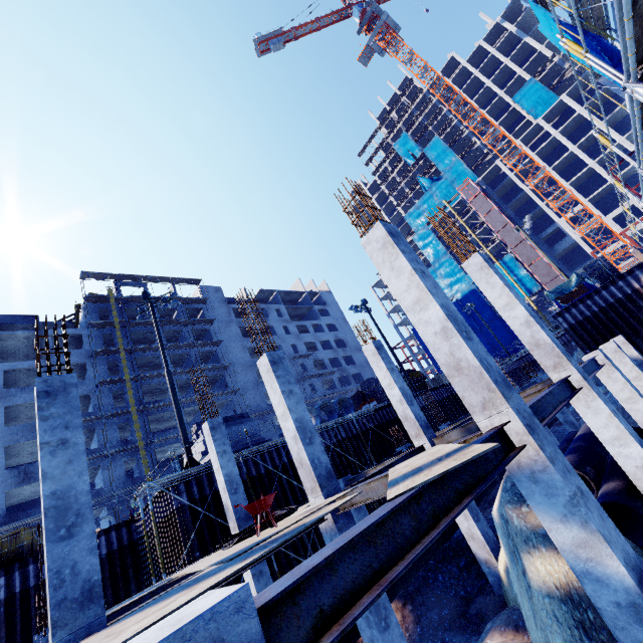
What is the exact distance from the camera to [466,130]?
66.6 m

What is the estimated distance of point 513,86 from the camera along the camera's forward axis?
203ft

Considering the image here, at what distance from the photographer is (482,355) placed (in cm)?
530

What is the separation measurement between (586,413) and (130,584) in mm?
22887

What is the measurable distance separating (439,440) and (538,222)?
206ft

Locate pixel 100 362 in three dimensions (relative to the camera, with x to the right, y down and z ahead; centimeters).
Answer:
(-2628, 485, 3831)

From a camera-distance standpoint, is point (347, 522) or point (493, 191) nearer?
point (347, 522)

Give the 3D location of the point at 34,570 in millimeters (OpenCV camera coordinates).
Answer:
(-14226, 12333, 15945)

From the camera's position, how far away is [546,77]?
58.0 meters

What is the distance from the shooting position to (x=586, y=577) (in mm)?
4156

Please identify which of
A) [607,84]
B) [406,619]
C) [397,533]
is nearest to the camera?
[397,533]

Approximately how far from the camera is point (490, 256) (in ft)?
191

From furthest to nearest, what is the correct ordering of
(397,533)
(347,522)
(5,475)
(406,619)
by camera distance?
(5,475)
(406,619)
(347,522)
(397,533)

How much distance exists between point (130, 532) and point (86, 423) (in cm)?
2043

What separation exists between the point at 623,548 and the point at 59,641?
7.56 m

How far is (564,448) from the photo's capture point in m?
11.4

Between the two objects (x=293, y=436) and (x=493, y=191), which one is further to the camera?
(x=493, y=191)

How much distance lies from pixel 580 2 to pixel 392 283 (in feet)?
75.4

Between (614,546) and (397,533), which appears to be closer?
(397,533)

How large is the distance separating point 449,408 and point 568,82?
6339 centimetres

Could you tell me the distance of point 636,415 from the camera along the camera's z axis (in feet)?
36.0

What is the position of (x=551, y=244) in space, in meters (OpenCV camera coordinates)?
(40.59, -13.59, 56.84)

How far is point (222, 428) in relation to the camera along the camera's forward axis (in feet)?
41.0
